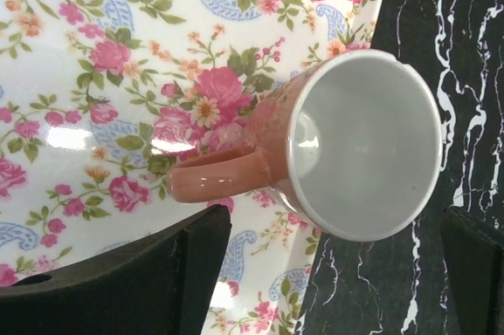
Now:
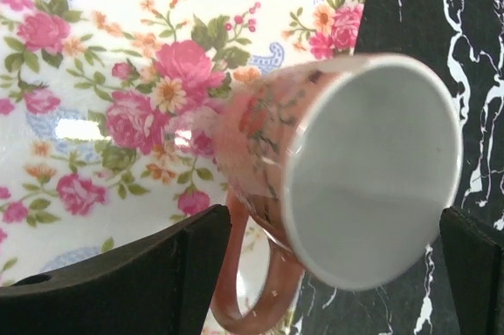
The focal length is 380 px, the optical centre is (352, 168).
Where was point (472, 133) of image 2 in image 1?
[456, 156]
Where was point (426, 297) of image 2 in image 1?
[413, 300]
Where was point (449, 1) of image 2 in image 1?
[440, 41]
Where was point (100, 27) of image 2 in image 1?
[154, 53]
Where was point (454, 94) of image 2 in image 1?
[442, 120]
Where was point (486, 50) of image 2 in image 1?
[470, 84]
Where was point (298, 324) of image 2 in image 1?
[301, 319]
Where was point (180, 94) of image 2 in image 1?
[215, 112]
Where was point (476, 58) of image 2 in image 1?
[461, 91]
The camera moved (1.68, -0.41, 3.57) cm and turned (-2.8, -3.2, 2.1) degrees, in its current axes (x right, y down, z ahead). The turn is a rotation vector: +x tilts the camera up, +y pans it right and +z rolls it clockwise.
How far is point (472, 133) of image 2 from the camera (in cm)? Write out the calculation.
Same point in image 1: (456, 156)
Lens distortion: small
With the camera's turn undone = (456, 156) rotated by (2.8, 3.2, -2.1) degrees = (479, 133)
Shift in x = 479 − 472 = 7 px, too small to triangulate
Depth ≈ 29.4 cm
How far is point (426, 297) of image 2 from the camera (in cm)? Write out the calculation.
Same point in image 1: (413, 300)
Lens distortion: small
With the camera's turn undone = (413, 300) rotated by (2.8, 3.2, -2.1) degrees = (438, 278)
Shift in y = 278 − 297 = -19 px
Pixels from centre = 278 − 168 = 110 px
Depth = (focal length × move down − pixels from centre × move ahead) ÷ shift = (380 × (-0.41) − 110 × 3.57) ÷ (-19) = (-155.8 − 392.7) ÷ (-19) = -548.5 ÷ (-19) = 28.9 cm
